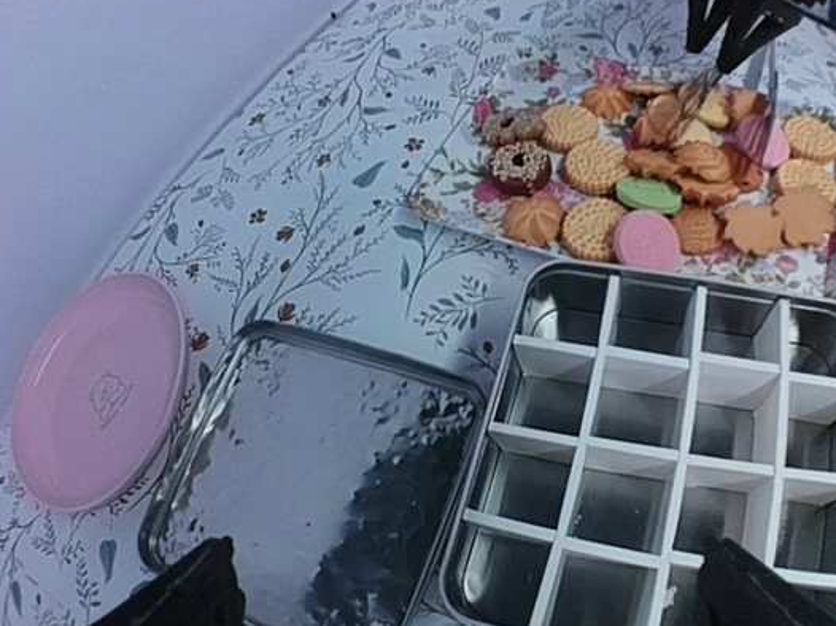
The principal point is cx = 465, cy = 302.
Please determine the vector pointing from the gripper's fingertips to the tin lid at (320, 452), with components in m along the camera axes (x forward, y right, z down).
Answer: (0.209, -0.085, 0.036)
